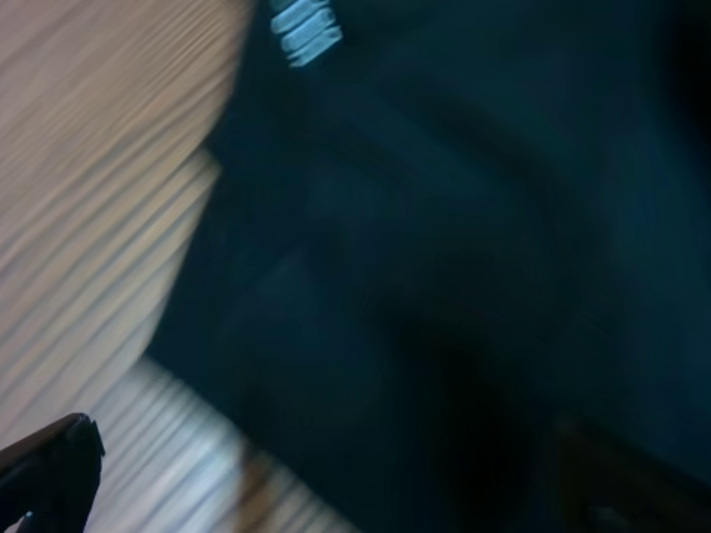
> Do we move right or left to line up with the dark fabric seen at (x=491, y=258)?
right
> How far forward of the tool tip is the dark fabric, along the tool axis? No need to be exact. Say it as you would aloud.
nine centimetres
